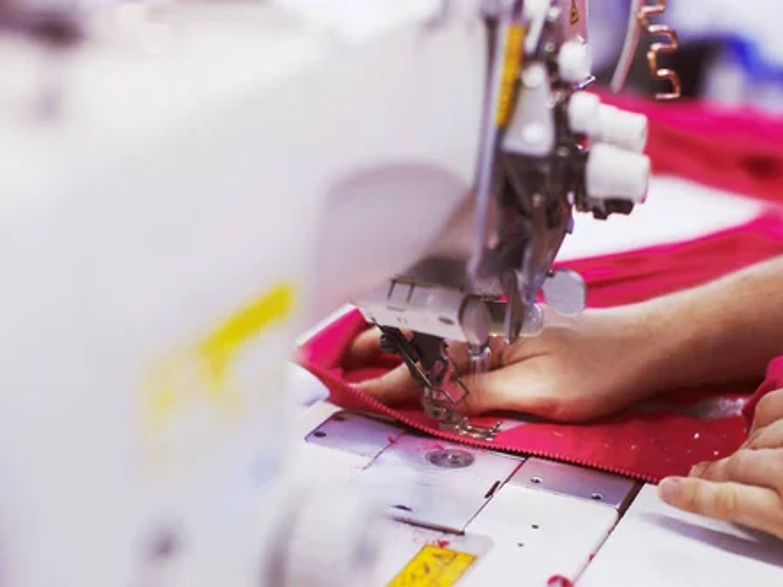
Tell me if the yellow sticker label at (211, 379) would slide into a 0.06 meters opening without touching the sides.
Yes.

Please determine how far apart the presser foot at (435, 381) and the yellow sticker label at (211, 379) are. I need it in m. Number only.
0.291

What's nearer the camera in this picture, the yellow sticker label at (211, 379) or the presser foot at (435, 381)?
yellow sticker label

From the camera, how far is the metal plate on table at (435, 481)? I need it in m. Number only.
1.020

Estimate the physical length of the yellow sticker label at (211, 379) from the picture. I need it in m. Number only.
0.089

